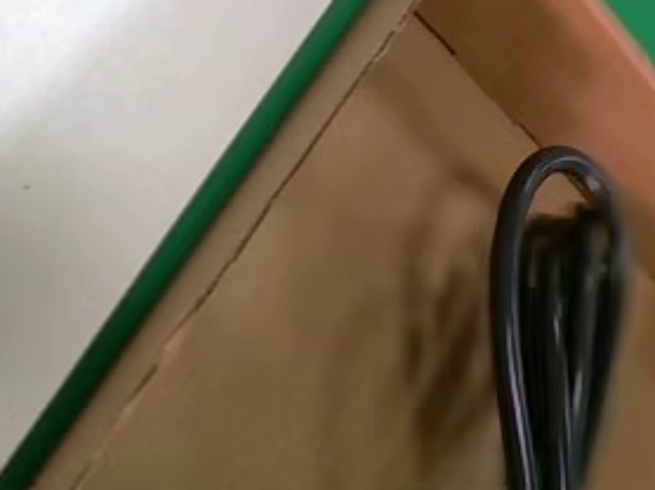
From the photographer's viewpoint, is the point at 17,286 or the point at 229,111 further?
the point at 229,111

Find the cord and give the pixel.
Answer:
(552,338)

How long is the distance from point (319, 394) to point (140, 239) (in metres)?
0.057

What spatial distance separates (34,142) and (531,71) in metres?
0.131

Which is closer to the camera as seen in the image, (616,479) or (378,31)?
(378,31)

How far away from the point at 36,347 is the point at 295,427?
62 mm

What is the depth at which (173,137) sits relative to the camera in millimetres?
212

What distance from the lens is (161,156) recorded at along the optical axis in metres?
0.210

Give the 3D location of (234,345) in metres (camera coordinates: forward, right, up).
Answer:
(0.216, -0.020, -0.022)

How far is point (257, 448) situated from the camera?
0.216m

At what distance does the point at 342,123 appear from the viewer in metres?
0.239

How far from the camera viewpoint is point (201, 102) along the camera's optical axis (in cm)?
21.7

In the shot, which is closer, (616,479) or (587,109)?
(587,109)

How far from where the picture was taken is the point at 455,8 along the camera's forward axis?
0.247 m

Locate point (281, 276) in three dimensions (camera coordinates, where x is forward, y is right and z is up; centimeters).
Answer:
(22.5, -1.0, -0.7)

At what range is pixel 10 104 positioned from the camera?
194 mm

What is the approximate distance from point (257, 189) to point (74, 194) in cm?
3.6

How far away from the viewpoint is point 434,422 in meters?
0.246
